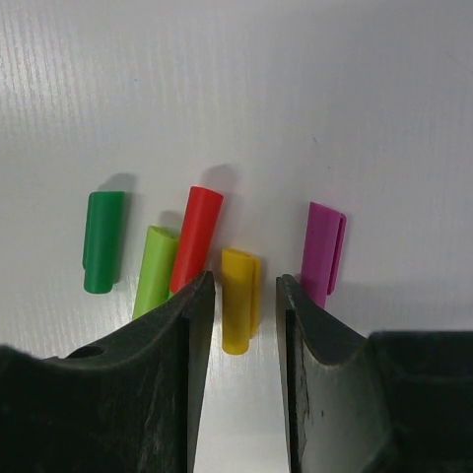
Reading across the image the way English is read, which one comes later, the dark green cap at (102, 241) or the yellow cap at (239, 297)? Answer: the yellow cap
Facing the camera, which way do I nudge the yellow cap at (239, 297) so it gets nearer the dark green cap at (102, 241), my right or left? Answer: right
